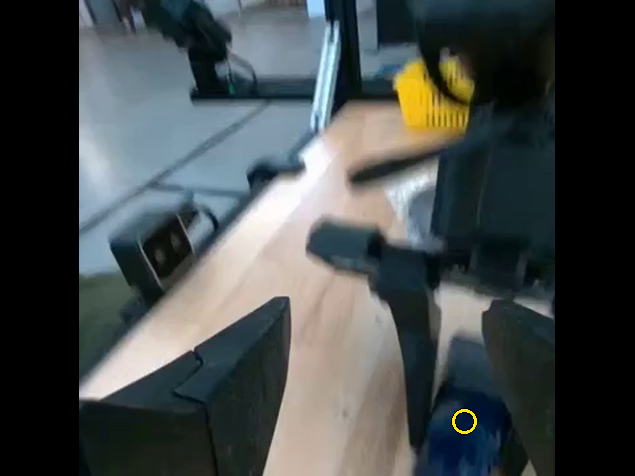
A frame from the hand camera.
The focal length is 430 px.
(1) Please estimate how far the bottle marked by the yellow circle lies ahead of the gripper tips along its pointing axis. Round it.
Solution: ~5 centimetres
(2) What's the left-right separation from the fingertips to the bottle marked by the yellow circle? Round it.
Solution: 4 centimetres right
